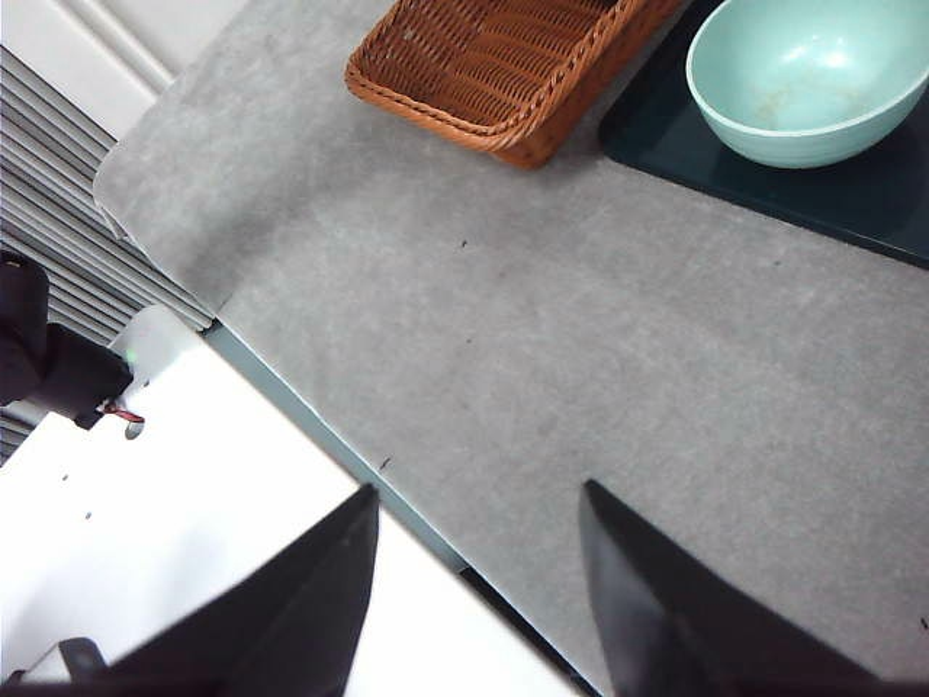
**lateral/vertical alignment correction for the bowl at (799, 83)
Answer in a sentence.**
The offset is 7.3 in to the right and 3.0 in up.

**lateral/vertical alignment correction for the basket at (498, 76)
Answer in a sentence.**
The offset is 0.7 in to the right and 3.3 in up.

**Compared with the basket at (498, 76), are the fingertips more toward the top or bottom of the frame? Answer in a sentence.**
The fingertips are closer to the bottom edge than the basket at (498, 76).

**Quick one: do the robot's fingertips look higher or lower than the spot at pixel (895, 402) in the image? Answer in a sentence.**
In the image, the robot's fingertips appear lower than the spot at pixel (895, 402).

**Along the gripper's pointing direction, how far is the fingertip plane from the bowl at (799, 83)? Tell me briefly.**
11.9 in or so.

